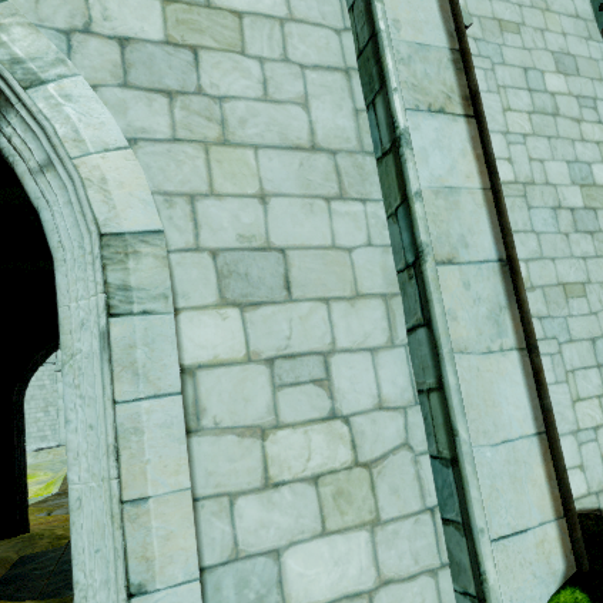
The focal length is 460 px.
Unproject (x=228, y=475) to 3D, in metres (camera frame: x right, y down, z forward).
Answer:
(-0.38, 0.92, 2.37)

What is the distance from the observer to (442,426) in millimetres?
2645

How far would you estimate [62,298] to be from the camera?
247cm

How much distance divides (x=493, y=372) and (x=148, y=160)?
7.73 feet

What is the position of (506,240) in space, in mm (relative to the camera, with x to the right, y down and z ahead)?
(1318, -388, 2939)

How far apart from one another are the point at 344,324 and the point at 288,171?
3.38 feet

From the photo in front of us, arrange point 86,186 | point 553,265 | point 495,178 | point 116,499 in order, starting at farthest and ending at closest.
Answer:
1. point 553,265
2. point 495,178
3. point 86,186
4. point 116,499

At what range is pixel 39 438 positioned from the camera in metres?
33.2

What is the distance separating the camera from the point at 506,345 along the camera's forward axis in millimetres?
2764

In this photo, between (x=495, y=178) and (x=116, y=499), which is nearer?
(x=116, y=499)

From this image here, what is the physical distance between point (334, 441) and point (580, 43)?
23.7 feet

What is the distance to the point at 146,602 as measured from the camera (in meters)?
2.03

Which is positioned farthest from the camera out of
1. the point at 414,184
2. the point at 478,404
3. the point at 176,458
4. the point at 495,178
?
the point at 495,178

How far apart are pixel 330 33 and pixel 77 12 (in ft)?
5.36

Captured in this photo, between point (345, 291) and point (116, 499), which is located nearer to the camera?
point (116, 499)

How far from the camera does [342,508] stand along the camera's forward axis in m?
2.52

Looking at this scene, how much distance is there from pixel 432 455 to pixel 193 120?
2497mm

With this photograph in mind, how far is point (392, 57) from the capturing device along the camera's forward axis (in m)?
2.97

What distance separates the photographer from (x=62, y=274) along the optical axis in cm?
249

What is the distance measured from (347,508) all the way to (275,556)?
1.53ft

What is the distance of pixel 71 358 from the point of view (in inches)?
94.1

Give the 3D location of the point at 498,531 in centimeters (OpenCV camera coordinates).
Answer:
(108, 126, 244)

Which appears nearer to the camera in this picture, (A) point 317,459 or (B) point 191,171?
(A) point 317,459
